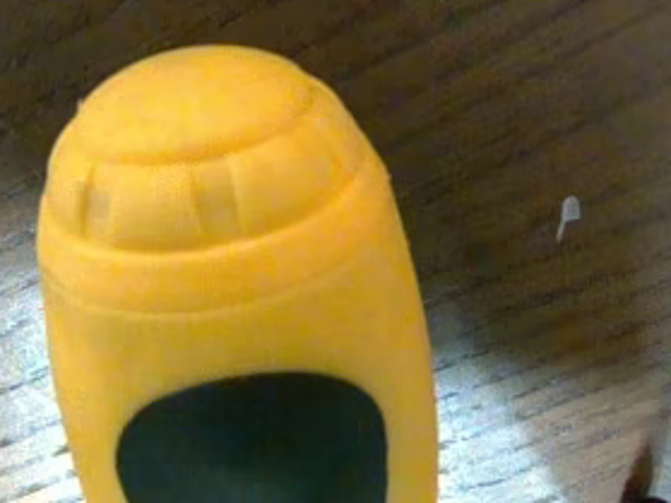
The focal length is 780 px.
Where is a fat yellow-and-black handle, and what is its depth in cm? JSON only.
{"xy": [236, 321], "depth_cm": 5.1}
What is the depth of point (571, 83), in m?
0.069
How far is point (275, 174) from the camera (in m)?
0.051
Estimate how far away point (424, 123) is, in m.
0.071
